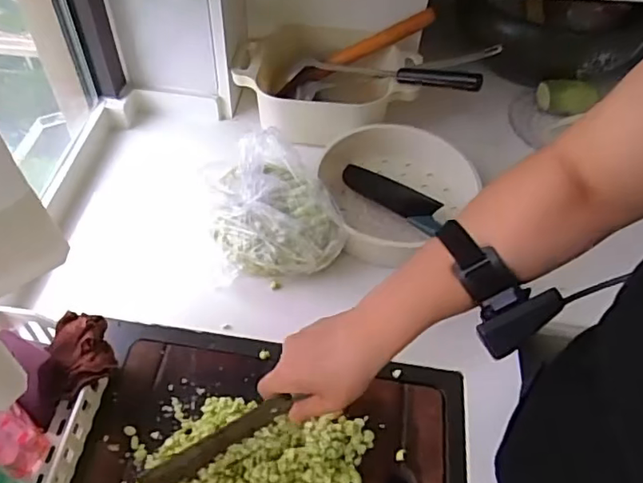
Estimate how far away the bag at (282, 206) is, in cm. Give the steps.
Edge pixels: (239, 141), (315, 274)
Physical span ≈ 20.5 cm
Span in pixels = √((315 − 239)² + (274 − 141)²) = 153 px
Focal length ≈ 550 px
Distance from the camera = focal length × physical span / span in pixels = 550 × 20.5 / 153 = 73.7 cm
